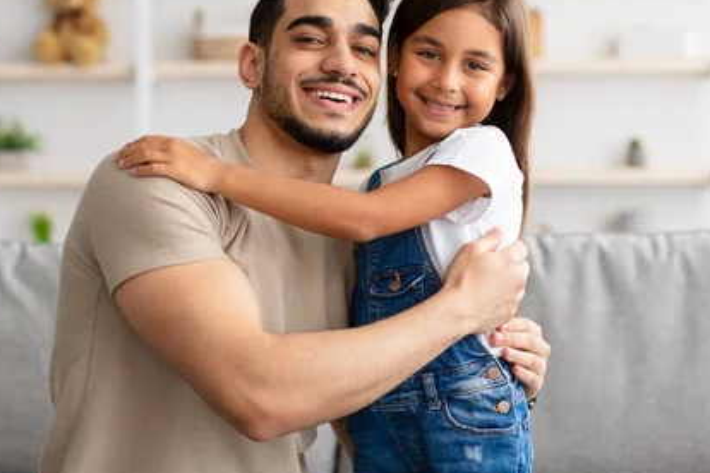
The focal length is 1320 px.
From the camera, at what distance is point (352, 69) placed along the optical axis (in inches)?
71.8

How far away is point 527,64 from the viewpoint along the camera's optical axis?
6.70 feet

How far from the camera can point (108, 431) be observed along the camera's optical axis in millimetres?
1663

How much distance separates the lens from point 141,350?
1.66 m

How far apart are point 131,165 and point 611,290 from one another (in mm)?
1214

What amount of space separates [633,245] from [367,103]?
0.92m

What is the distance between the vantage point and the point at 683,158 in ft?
19.0

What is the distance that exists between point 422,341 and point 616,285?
104cm

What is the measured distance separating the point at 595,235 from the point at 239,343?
1267 millimetres

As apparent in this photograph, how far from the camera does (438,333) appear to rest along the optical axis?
1.62 metres

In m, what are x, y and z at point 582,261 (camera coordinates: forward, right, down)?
(2.57, 0.44, 0.05)

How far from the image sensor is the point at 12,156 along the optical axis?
5.73 m

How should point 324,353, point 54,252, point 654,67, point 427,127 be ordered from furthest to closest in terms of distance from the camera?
point 654,67 → point 54,252 → point 427,127 → point 324,353

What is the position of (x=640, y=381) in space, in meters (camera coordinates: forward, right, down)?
(2.50, 0.54, 0.27)

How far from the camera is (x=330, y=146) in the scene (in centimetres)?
184

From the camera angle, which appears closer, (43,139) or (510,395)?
(510,395)

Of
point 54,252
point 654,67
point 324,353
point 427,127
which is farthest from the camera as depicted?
point 654,67

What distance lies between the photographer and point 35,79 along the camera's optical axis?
5832 millimetres

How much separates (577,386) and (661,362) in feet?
0.55

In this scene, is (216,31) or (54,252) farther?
(216,31)

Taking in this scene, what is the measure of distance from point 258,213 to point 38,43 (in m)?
4.23

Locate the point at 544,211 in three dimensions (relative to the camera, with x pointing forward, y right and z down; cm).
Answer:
(574, 82, -11)

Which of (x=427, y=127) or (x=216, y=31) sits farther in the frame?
(x=216, y=31)
